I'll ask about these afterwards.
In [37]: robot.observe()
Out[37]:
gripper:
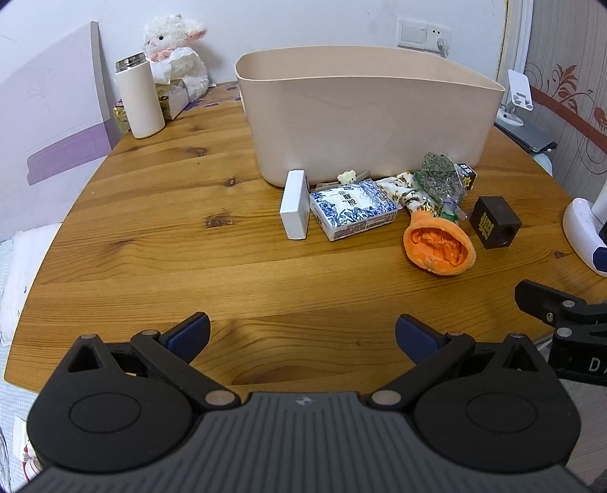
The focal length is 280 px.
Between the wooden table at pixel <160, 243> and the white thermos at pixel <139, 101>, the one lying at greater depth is the white thermos.
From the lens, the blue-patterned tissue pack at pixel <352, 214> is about twenty-two centimetres away.
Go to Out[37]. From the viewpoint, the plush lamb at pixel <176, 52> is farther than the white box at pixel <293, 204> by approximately twenty-three centimetres.
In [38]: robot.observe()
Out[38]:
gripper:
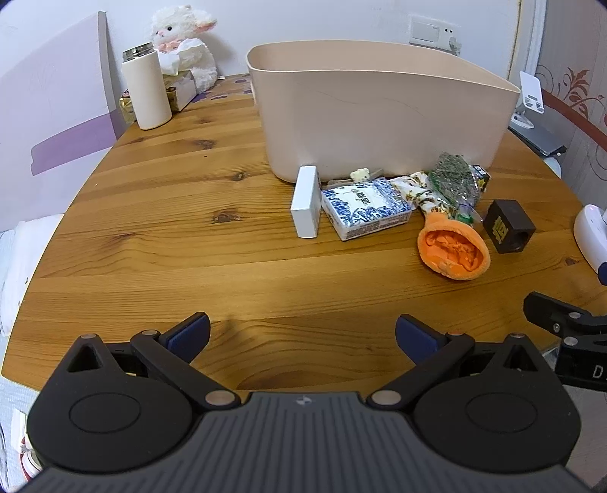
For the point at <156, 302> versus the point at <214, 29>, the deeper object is the point at <214, 29>.
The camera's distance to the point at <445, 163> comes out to twenty-two centimetres.
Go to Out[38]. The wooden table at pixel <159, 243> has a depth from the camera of twenty-three centimetres.
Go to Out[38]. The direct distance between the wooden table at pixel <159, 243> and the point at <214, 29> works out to sixty centimetres.
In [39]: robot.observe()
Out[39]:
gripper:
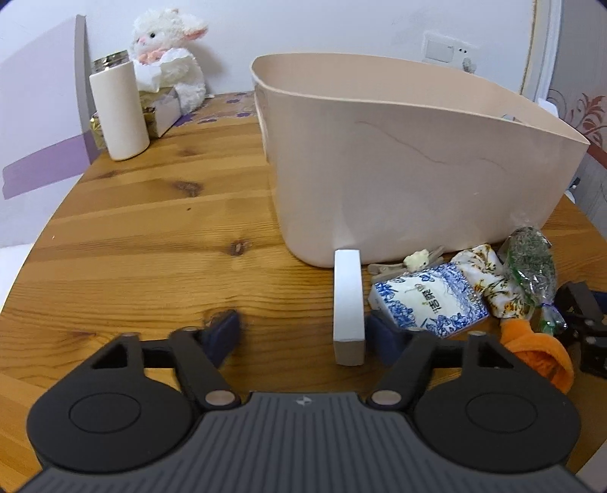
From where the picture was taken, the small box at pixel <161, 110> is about thirty-six centimetres away.
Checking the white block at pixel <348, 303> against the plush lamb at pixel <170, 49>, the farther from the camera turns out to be the plush lamb.
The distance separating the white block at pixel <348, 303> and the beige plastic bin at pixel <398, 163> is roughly seven centimetres.
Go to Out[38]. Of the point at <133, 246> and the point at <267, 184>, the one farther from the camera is the point at <267, 184>.
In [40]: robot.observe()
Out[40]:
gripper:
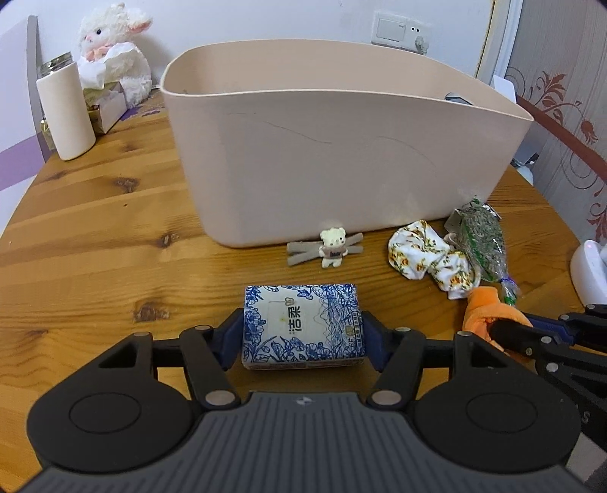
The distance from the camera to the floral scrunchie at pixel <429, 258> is eighteen centimetres.
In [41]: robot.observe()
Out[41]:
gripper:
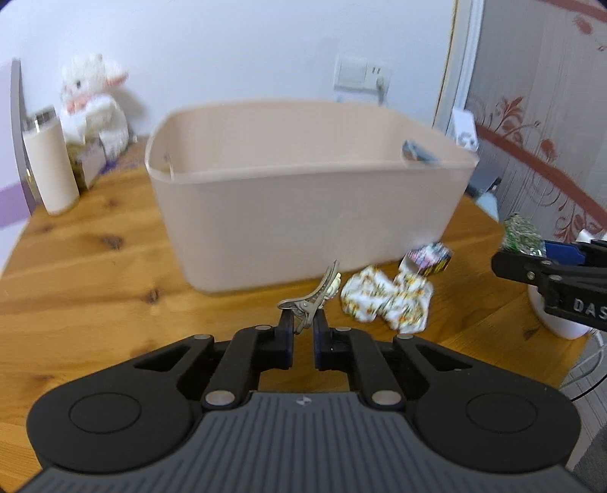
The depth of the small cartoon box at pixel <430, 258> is twenty-six centimetres.
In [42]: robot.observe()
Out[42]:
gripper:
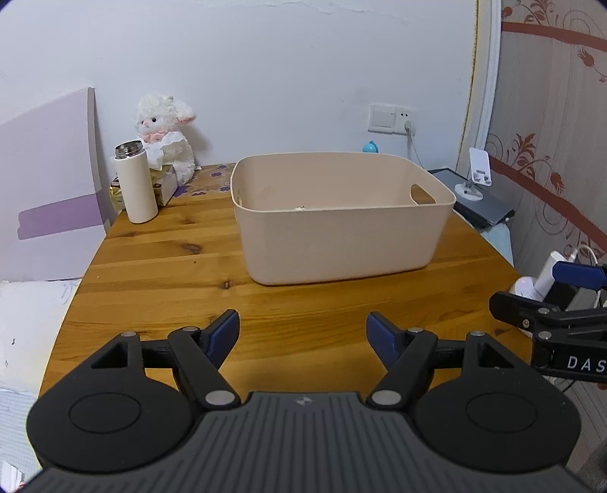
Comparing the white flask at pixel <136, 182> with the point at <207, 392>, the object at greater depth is the white flask at pixel <136, 182>.
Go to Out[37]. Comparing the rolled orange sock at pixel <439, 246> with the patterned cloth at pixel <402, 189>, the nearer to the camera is the rolled orange sock.
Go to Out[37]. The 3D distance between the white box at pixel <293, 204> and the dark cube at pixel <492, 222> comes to seventeen centimetres.
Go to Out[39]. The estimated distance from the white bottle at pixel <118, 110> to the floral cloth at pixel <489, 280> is forty-three centimetres.
